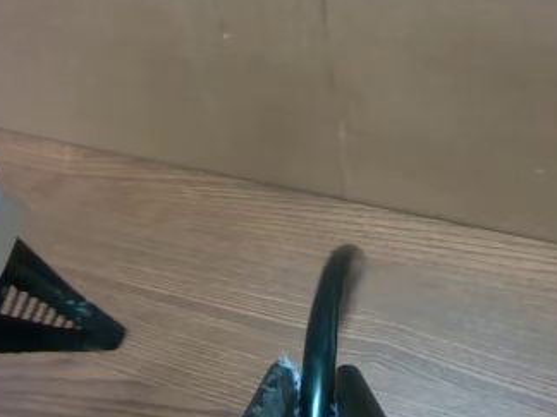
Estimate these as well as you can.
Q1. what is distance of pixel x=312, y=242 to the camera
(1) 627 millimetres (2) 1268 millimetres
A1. 1

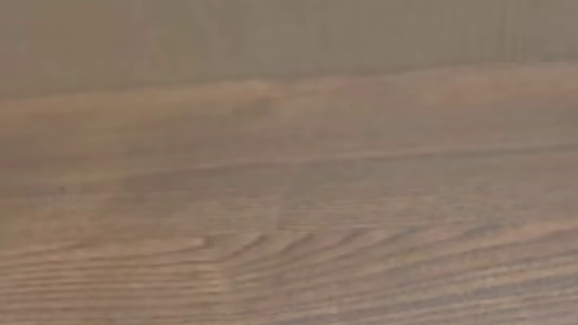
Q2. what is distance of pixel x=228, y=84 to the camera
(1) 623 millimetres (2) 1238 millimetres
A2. 1

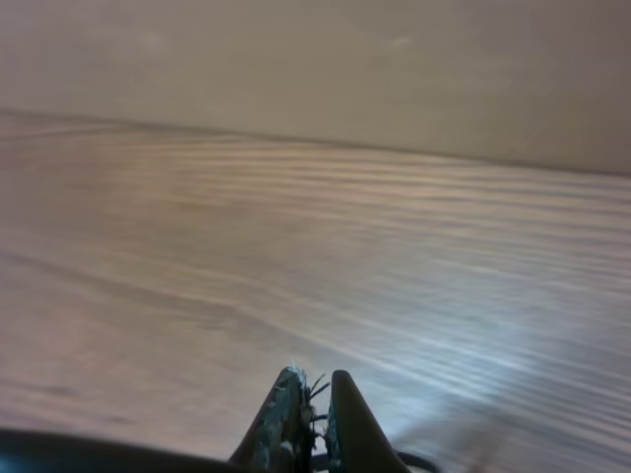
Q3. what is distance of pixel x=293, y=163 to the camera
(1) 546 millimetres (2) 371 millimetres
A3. 2

